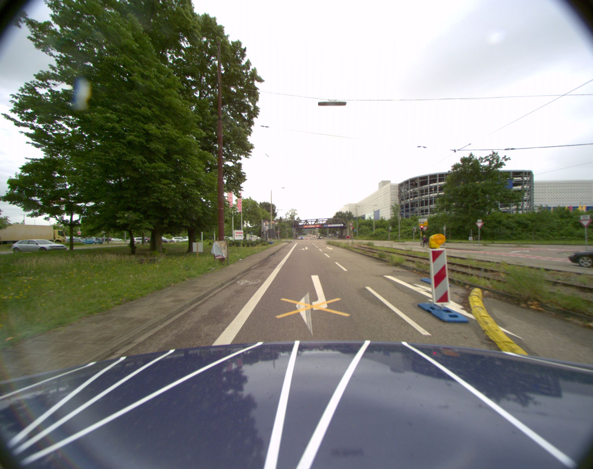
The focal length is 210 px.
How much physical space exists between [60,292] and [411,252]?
21626 millimetres

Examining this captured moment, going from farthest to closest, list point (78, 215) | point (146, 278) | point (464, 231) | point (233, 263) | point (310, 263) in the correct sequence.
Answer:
point (464, 231) → point (78, 215) → point (310, 263) → point (233, 263) → point (146, 278)

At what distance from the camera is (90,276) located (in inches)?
276

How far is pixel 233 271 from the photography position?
31.8 ft

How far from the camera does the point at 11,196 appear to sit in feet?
57.8

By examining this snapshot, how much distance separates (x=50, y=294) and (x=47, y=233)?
46.8 m

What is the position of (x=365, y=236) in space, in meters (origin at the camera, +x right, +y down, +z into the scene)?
(21.77, -0.15, 66.98)

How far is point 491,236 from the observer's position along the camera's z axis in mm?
50632

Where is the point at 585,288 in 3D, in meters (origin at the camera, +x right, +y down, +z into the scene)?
(9.09, 1.63, 6.59)

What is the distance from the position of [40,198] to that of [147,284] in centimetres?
2570

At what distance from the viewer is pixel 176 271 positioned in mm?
8098

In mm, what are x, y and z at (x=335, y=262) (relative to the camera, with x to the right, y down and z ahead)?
(2275, 1554, 12478)

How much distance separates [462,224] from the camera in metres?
58.0

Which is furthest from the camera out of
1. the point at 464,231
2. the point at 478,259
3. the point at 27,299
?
the point at 464,231

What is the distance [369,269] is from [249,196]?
5967cm

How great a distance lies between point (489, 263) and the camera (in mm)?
11664

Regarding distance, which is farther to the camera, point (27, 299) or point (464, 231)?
point (464, 231)

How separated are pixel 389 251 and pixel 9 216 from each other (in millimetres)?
49423

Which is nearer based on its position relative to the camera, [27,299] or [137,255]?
[27,299]

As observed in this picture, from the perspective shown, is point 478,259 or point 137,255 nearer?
point 478,259

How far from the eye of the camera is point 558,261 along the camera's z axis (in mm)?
13745

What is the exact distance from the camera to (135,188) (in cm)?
1322

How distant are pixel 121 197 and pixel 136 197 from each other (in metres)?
0.69
